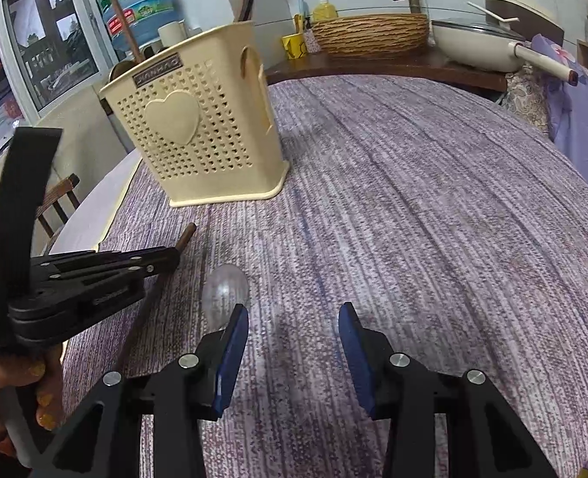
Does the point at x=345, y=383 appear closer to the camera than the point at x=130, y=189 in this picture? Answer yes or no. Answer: Yes.
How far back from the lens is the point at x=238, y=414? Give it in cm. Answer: The depth is 11.8 centimeters.
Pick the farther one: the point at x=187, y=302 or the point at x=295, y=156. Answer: I'd go with the point at x=295, y=156.
